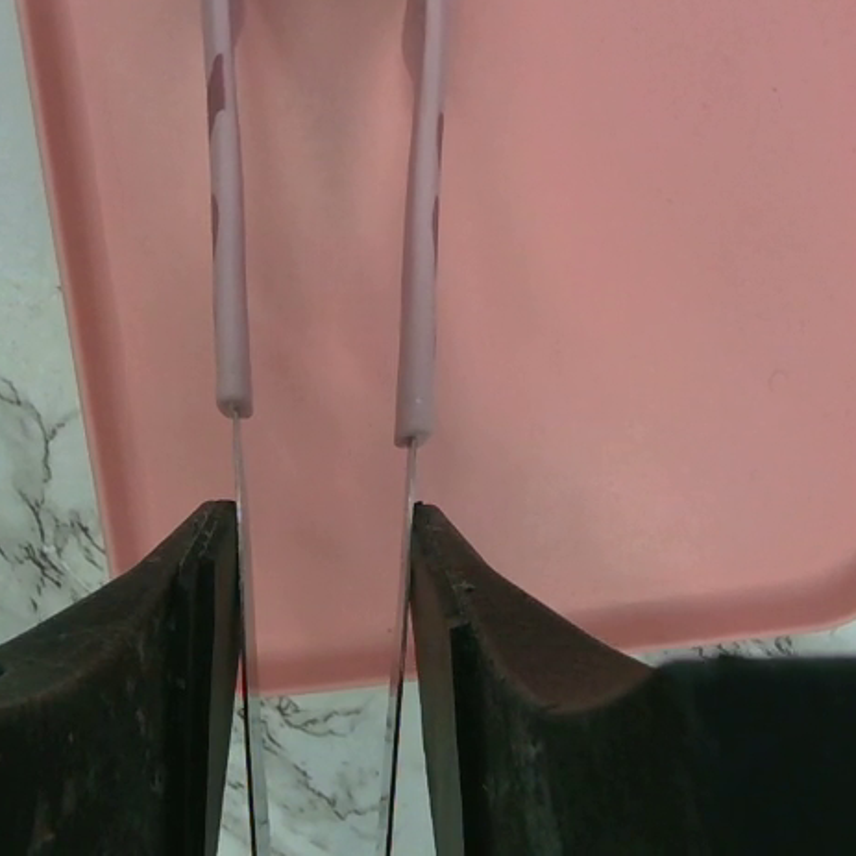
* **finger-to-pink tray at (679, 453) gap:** 5 in
